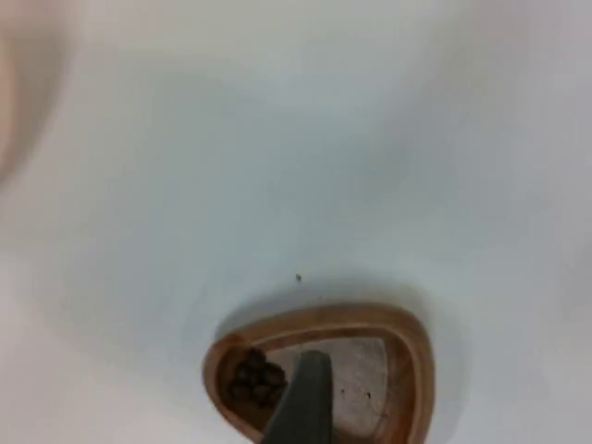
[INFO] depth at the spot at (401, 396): 23.8 cm
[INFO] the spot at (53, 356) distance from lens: 26.5 cm
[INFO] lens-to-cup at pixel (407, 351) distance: 22.7 cm
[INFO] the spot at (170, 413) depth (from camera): 26.0 cm
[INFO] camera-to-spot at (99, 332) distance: 26.3 cm
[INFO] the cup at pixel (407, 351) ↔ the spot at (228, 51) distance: 15.1 cm
